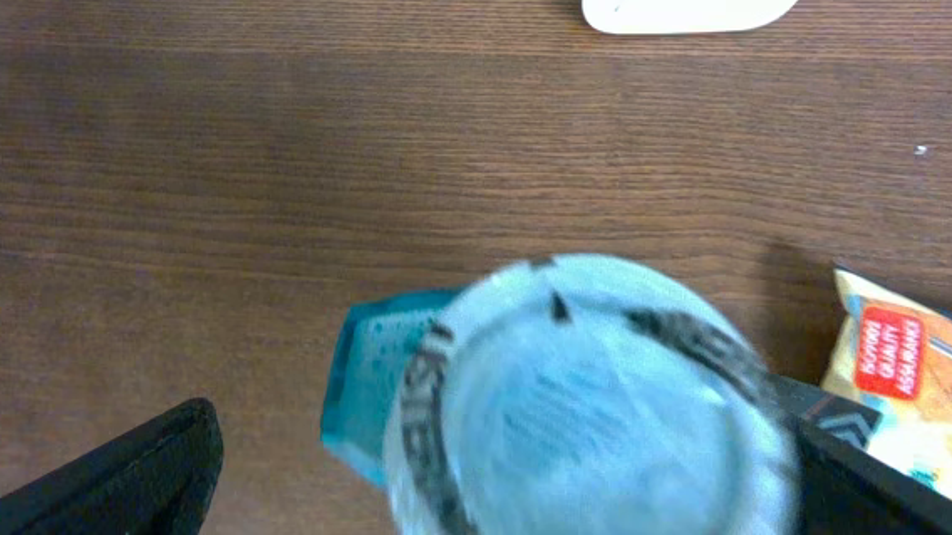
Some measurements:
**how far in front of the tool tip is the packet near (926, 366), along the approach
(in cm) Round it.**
That'd be 6 cm.

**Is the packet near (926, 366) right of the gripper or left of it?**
For the packet near (926, 366), it's right.

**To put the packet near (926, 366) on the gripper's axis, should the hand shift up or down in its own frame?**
It's down in the gripper's frame.

